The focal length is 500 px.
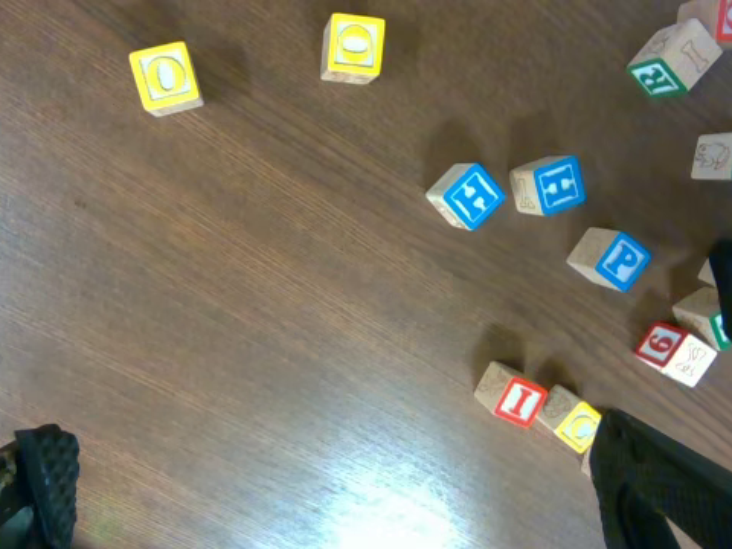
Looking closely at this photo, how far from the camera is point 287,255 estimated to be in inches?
12.51

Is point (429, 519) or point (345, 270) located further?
point (429, 519)

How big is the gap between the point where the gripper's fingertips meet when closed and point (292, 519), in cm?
30.1

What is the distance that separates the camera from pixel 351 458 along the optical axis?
0.36 metres

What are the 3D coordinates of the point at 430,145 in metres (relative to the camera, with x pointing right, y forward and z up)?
(0.041, 0.326, 0.083)

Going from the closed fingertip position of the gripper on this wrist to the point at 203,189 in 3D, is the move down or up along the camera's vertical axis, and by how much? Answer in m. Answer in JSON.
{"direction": "up", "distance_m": 0.086}

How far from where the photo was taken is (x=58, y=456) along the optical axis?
0.08 m

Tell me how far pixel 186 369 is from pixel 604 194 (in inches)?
12.22

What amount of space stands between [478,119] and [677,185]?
159mm

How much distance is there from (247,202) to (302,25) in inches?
4.36

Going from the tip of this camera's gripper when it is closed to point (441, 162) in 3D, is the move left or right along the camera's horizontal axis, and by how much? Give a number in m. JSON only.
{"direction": "right", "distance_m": 0.058}

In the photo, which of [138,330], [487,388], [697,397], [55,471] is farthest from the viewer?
[697,397]

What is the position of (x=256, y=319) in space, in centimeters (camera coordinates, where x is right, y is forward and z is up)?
(-7.2, 32.1, -3.0)

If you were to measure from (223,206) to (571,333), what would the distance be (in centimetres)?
26.3

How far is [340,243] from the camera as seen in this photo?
324 mm

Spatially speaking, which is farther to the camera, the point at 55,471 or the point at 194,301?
the point at 194,301

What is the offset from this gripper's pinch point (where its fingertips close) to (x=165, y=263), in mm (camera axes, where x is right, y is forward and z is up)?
(-116, 206, 41)

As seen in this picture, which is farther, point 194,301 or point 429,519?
point 429,519

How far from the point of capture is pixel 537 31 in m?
0.33

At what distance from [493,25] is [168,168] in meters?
0.22

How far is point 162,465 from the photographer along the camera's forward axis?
1.069ft

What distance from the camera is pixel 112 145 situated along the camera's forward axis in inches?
11.07

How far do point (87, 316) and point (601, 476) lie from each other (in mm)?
299

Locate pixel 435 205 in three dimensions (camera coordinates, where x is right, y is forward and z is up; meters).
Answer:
(0.044, 0.329, 0.045)

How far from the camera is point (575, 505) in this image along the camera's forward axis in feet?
1.34

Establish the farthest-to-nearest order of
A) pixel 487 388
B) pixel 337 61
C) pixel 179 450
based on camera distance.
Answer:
pixel 487 388
pixel 179 450
pixel 337 61

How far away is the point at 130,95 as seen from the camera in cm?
27.8
